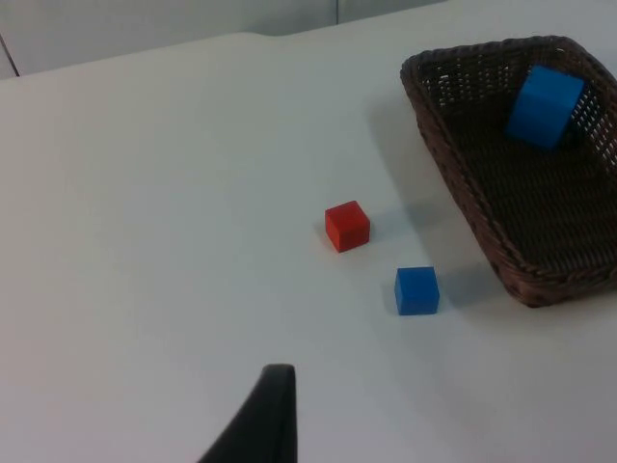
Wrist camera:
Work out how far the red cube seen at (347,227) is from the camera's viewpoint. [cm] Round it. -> 49 cm
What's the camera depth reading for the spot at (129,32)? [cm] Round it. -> 70 cm
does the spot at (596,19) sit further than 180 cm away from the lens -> no
